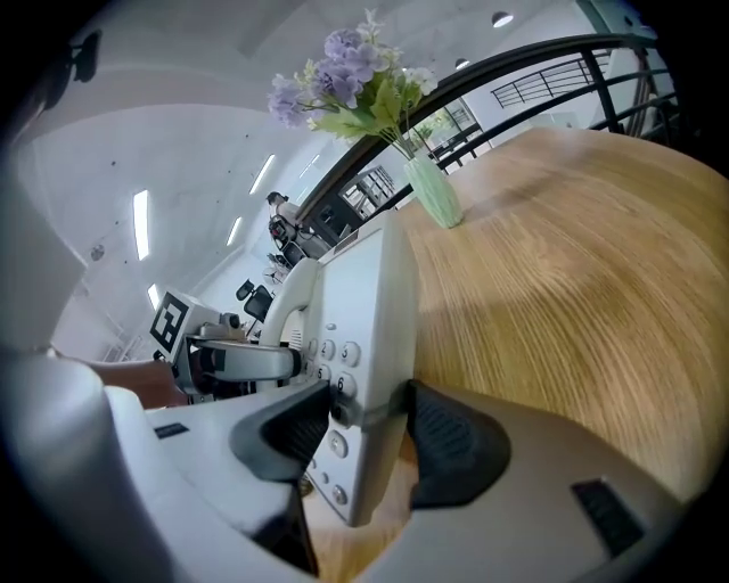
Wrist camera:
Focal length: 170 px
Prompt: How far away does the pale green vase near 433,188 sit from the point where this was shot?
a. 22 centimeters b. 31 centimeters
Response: a.

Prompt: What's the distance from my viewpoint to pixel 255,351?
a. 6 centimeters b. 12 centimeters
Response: b.

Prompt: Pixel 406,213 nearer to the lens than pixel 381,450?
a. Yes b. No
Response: b.

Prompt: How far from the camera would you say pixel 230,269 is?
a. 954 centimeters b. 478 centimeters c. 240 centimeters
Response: b.

